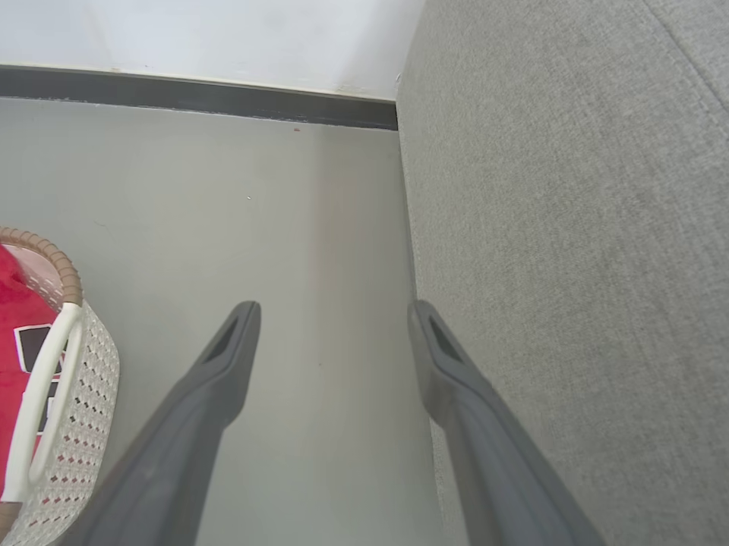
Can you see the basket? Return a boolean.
true
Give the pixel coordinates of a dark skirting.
(164, 87)
